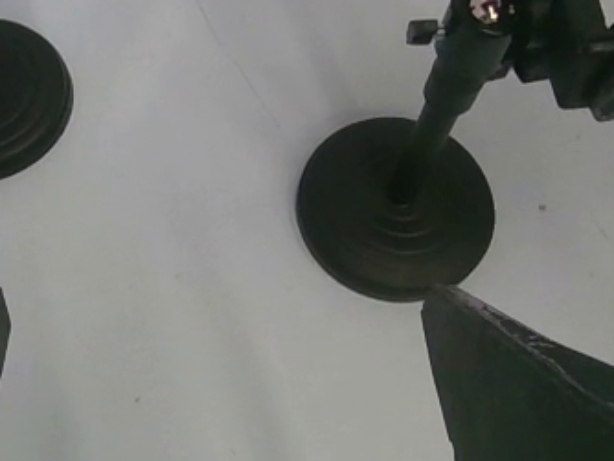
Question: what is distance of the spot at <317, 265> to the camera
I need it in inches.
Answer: 16.1 in

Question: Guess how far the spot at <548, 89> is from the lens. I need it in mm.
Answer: 477 mm

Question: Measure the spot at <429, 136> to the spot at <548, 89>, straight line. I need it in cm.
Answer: 16.8 cm

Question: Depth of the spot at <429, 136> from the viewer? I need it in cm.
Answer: 34.7 cm

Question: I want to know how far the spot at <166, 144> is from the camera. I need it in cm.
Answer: 42.7 cm

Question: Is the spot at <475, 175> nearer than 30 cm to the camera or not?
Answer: no

